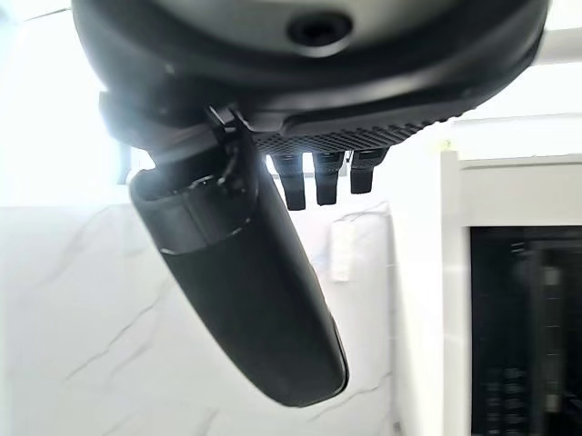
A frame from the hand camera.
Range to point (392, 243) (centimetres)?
86.8 cm.
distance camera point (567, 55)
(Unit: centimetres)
39.8 cm.
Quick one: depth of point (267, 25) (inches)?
1.7 in.
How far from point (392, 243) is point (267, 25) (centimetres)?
89.2 cm.
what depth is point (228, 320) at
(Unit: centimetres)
7.5 cm.
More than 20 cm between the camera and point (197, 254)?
No.
